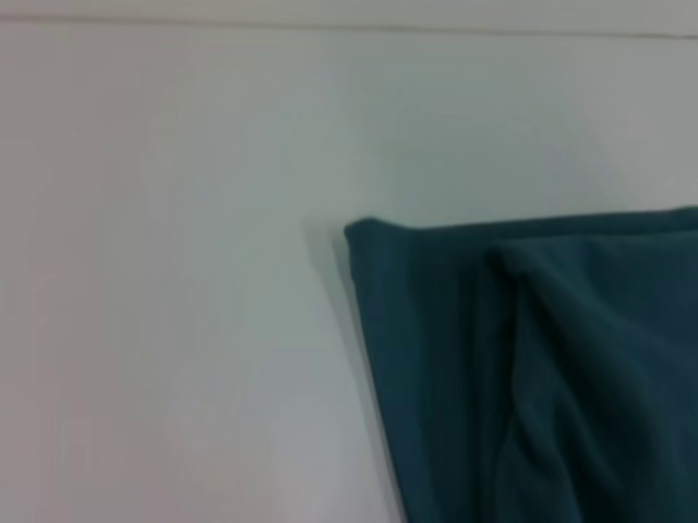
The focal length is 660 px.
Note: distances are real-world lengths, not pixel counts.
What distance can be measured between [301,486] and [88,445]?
6.3 cm

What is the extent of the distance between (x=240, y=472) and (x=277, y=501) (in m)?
0.014

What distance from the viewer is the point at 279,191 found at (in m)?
0.254

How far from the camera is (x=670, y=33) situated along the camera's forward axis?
1.201ft

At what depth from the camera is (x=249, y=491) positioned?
0.650ft

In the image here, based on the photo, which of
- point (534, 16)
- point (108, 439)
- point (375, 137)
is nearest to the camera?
point (108, 439)

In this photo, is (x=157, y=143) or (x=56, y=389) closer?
(x=56, y=389)

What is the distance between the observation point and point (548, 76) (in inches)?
12.81

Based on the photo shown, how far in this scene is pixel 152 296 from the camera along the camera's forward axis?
0.222 meters

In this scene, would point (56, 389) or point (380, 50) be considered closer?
point (56, 389)

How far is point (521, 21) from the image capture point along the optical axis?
13.32 inches

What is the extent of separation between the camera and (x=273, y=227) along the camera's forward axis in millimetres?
246

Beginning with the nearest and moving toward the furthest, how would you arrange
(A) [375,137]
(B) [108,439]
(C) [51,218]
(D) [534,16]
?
1. (B) [108,439]
2. (C) [51,218]
3. (A) [375,137]
4. (D) [534,16]

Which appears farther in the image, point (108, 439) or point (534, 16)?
point (534, 16)

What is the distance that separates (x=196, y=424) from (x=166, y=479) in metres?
0.018

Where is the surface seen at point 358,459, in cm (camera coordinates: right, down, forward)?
(0.5, 6.1, 21.1)

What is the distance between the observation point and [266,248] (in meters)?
0.241

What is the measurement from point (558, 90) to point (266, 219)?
0.166m

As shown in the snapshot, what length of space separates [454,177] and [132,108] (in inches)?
5.17

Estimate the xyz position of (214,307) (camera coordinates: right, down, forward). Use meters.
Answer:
(-0.043, 0.014, 0.225)

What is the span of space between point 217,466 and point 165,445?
17mm

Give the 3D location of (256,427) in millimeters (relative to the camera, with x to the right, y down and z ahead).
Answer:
(-27, 51, 208)

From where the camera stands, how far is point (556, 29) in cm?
34.3
